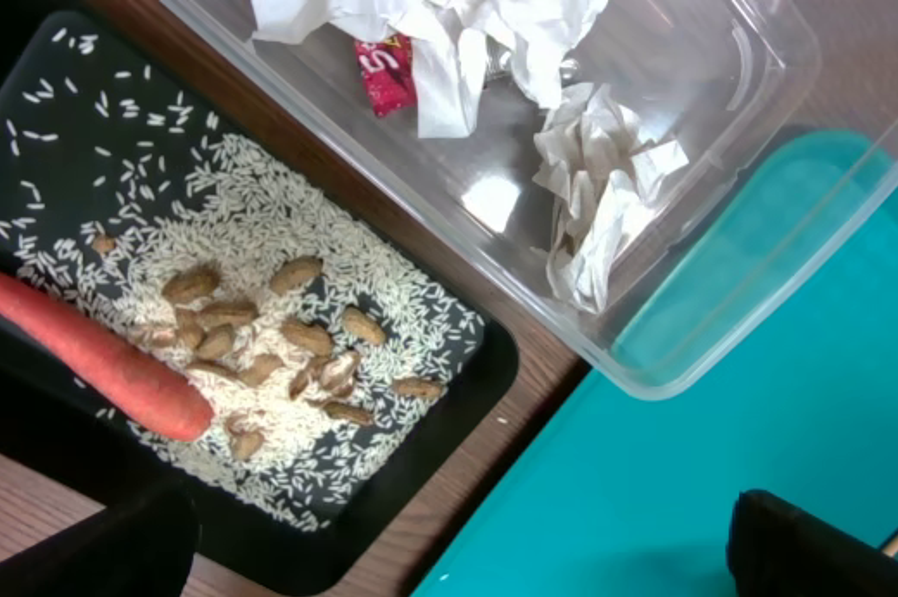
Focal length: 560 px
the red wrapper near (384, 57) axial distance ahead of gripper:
0.176m
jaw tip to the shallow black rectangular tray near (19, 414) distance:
0.279m
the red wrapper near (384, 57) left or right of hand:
Left
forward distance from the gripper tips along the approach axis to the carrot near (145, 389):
0.154m
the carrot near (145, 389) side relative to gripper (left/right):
Left
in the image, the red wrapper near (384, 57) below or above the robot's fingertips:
Above
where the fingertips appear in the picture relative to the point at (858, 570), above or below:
Above
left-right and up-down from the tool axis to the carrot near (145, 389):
Left by 0.153m; down by 0.080m
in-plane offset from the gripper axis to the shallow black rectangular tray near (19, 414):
Left by 0.216m; down by 0.092m
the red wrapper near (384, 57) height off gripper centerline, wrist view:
Up by 0.065m
